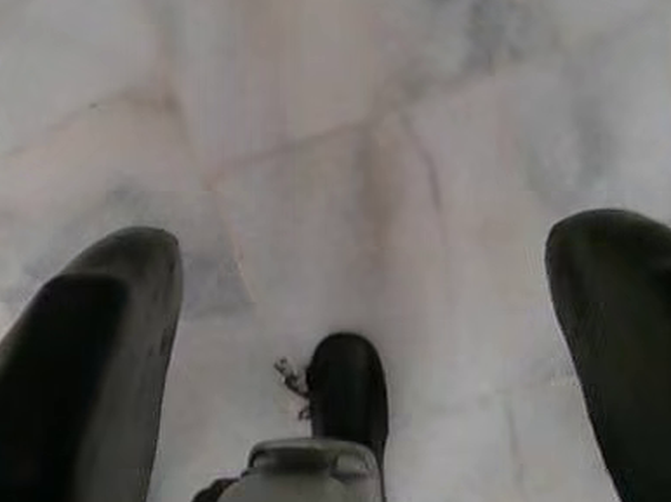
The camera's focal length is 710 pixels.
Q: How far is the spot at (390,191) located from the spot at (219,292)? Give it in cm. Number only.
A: 19.1
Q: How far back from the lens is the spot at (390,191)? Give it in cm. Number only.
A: 67.1
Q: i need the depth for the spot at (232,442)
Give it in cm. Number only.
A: 68.6
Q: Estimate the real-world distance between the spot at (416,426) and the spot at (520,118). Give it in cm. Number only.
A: 30.0
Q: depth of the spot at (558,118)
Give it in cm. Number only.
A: 66.1
